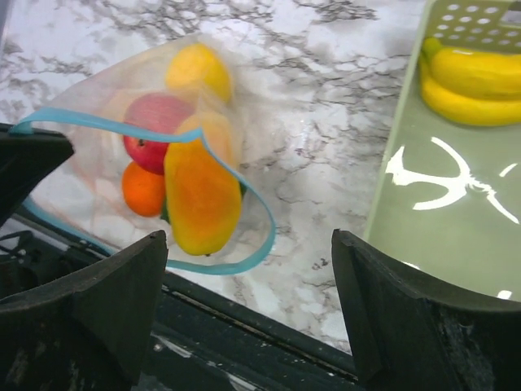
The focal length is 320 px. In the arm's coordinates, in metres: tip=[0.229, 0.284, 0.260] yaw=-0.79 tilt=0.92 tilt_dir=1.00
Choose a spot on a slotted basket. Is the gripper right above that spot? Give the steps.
Slotted basket: at (464, 242)
Where the gripper would land: (317, 216)
Gap right in the picture ≈ 0.154 m
Gap up in the picture ≈ -0.029 m
Picture right, in the arm's axes = (cos(yaw), sin(yaw)) = (cos(-0.79), sin(-0.79)) = (0.704, -0.710)
Picture up, in the arm's axes = (-sin(yaw), cos(yaw)) = (0.710, 0.704)
Move = gap right × picture right + gap up × picture up = 0.154 × (0.704, -0.710) + (-0.029) × (0.710, 0.704) = (0.088, -0.130) m
Goal = tip + move = (0.229, 0.284) + (0.088, -0.130) = (0.317, 0.154) m
Length of the move = √(0.088² + (-0.130)²) = 0.157 m
Lined up (within 0.02 m)? 0.157 ≥ 0.02, so no
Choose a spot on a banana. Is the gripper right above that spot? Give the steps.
Banana: at (480, 75)
Where the gripper would land: (317, 216)
Gap right in the picture ≈ 0.152 m
Gap up in the picture ≈ 0.124 m
Picture right, in the arm's axes = (cos(yaw), sin(yaw)) = (cos(-0.79), sin(-0.79)) = (0.704, -0.710)
Picture up, in the arm's axes = (-sin(yaw), cos(yaw)) = (0.710, 0.704)
Move = gap right × picture right + gap up × picture up = 0.152 × (0.704, -0.710) + 0.124 × (0.710, 0.704) = (0.195, -0.021) m
Goal = tip + move = (0.229, 0.284) + (0.195, -0.021) = (0.424, 0.263) m
Length of the move = √(0.195² + (-0.021)²) = 0.196 m
Lined up (within 0.02 m)? 0.196 ≥ 0.02, so no
